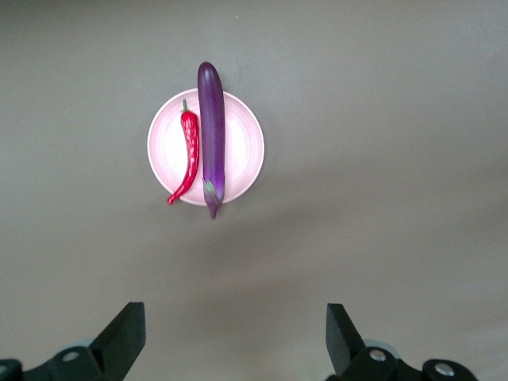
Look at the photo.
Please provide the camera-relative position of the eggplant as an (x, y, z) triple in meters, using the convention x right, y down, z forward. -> -0.071, -0.154, 0.476
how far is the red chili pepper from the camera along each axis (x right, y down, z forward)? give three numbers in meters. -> -0.111, -0.117, 0.509
